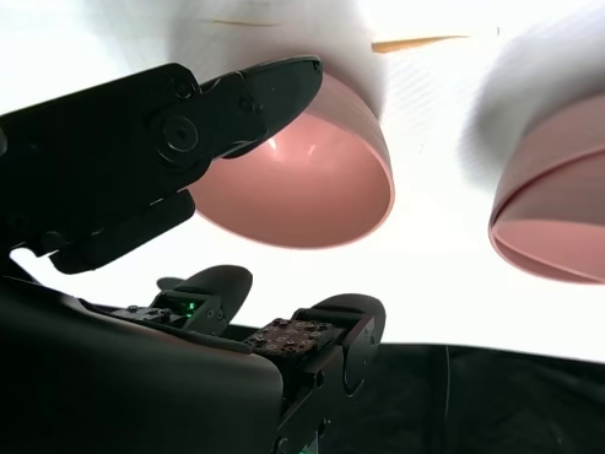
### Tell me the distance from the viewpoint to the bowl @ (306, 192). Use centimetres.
The camera is 31.6 centimetres from the bowl @ (306, 192).

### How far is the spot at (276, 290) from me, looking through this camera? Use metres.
0.470 metres, roughly.

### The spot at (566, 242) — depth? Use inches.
9.9 inches from the camera.

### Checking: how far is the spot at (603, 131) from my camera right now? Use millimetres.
I'd estimate 199 millimetres.

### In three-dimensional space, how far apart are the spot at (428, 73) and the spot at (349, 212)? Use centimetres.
Around 9.1 centimetres.

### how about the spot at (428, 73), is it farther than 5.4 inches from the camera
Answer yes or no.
yes

